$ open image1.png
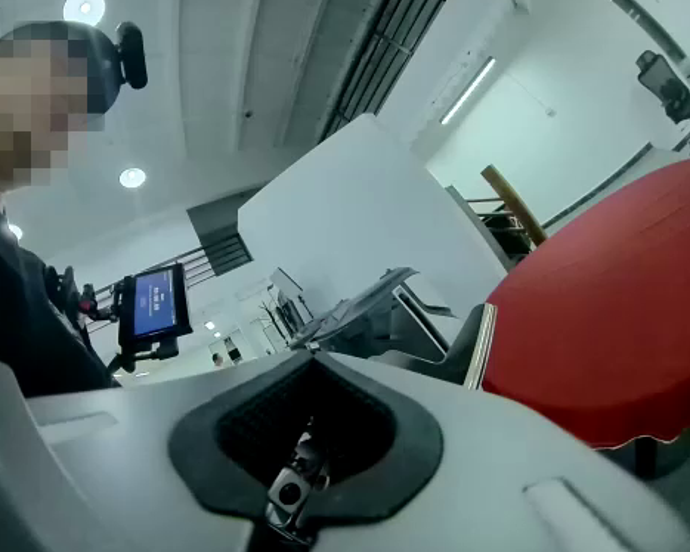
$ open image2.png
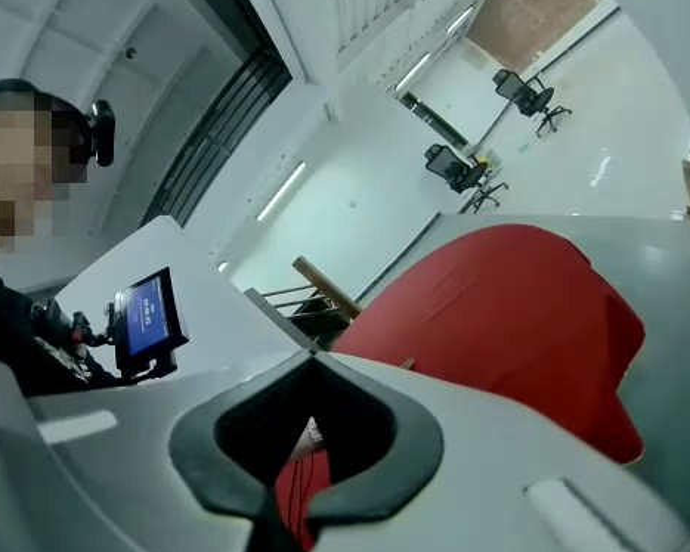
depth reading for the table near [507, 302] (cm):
43
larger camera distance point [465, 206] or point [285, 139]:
point [465, 206]
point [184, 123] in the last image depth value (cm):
388
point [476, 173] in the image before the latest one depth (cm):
313
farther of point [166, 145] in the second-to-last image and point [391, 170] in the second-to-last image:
point [166, 145] in the second-to-last image
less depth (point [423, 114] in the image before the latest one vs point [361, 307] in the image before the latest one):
point [361, 307] in the image before the latest one
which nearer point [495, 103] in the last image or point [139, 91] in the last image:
point [139, 91] in the last image
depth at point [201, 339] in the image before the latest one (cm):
497
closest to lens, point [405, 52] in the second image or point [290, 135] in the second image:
point [290, 135] in the second image
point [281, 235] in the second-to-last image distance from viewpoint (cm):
261
